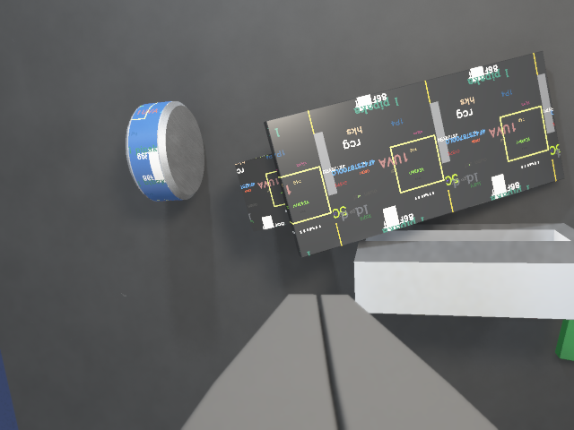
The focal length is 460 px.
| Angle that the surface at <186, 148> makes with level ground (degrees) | 90° |
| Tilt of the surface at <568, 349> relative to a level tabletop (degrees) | 0° |
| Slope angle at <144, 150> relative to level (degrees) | 6° |
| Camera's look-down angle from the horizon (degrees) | 73° |
